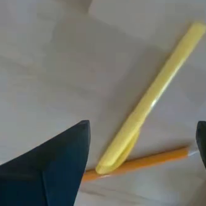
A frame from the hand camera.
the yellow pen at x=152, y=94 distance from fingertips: 4cm
